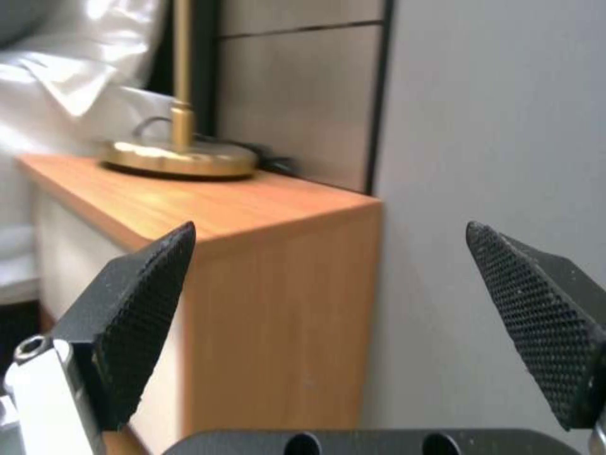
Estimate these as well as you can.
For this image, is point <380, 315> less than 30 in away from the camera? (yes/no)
yes
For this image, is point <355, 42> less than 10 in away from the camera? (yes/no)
no
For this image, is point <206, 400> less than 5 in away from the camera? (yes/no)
no
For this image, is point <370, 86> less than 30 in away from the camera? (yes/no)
yes
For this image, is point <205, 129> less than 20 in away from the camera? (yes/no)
no
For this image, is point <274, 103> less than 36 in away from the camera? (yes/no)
yes
